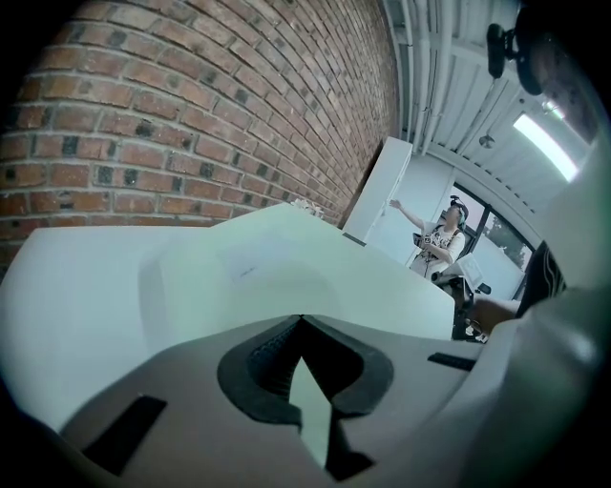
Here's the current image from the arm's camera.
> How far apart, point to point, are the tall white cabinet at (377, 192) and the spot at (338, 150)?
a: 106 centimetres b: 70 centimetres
b: 70 centimetres
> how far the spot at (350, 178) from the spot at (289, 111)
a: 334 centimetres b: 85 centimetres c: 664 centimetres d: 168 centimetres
b: 85 centimetres
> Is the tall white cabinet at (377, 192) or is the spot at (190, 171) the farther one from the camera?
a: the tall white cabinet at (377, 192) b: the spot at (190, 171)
a: the tall white cabinet at (377, 192)
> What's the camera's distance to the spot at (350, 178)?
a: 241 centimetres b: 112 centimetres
b: 112 centimetres
